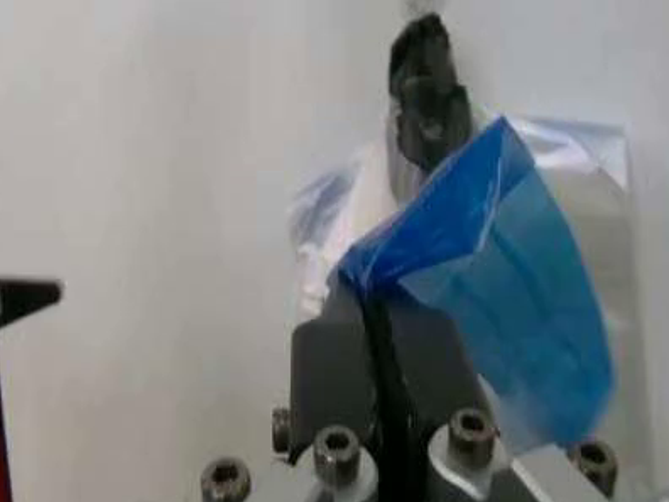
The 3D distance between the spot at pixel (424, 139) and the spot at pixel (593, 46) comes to 5 inches.
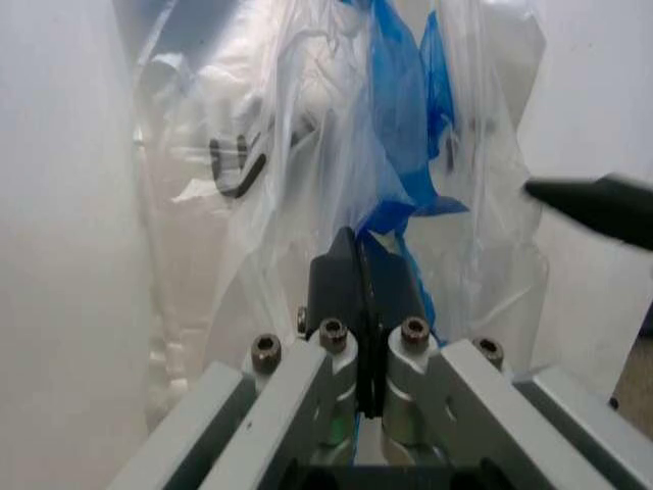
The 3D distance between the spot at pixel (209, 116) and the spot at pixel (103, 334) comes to 7 inches.
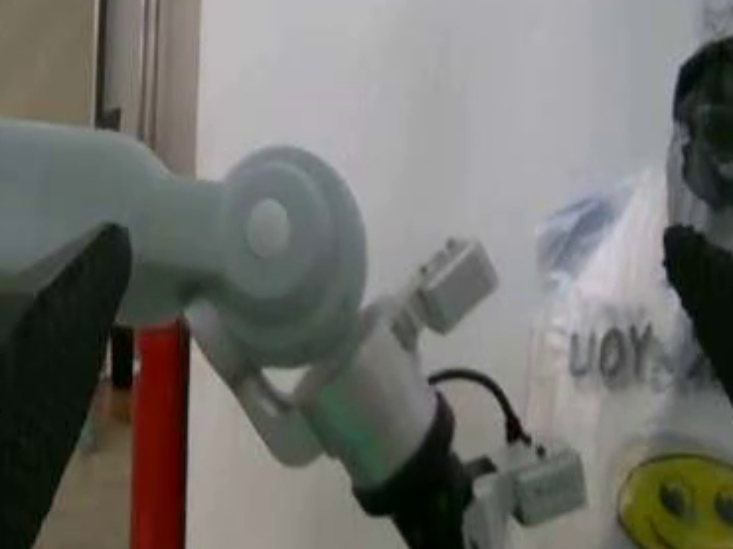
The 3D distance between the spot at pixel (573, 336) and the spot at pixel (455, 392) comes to 6 inches.
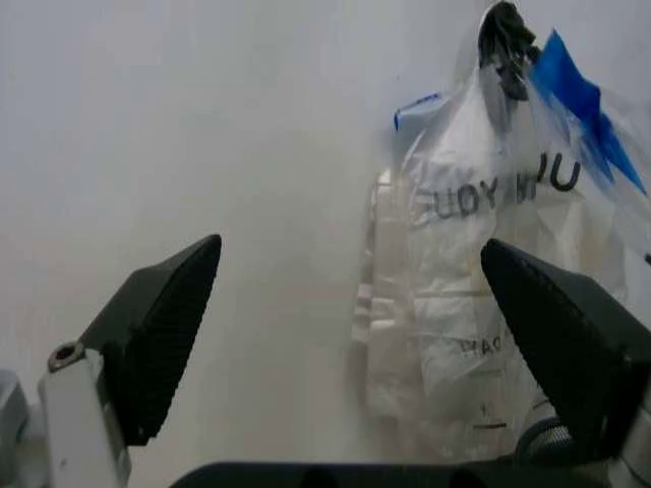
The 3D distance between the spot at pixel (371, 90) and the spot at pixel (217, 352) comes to 13 inches.
